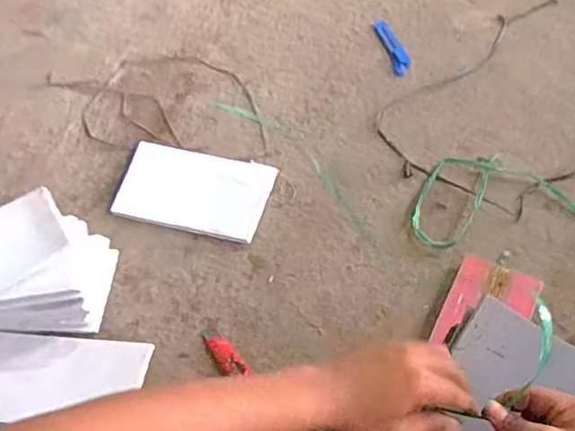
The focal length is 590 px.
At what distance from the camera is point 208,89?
1.10m

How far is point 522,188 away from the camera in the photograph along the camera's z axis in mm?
922

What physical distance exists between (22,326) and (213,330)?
0.809 ft

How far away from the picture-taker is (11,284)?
2.701 feet

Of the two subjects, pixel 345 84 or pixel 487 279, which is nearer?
pixel 487 279

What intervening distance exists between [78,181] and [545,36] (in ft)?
2.77

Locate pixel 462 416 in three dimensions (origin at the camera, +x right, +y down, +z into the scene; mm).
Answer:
(157, 181, 503)

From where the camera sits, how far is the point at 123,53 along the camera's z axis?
117.2 centimetres

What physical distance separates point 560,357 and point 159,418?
1.319 ft

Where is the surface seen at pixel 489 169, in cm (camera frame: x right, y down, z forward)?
(33.0, -7.5, 95.0)

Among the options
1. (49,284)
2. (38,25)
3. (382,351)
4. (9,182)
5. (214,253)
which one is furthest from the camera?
(38,25)

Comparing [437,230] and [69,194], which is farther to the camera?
[69,194]

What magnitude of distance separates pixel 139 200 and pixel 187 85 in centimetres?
23.8

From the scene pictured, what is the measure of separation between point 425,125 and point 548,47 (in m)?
0.28

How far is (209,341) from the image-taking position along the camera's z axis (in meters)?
0.87

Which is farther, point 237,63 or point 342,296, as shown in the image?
point 237,63

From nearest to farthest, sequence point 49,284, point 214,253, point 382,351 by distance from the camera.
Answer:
point 382,351
point 49,284
point 214,253

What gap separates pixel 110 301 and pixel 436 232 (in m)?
0.50

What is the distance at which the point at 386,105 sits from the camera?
1048mm

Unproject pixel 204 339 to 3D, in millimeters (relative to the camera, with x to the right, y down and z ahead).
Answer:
(-119, 182, 869)

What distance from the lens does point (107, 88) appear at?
1134 millimetres

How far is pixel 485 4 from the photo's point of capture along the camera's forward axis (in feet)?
3.68

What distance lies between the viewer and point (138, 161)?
1.04 m
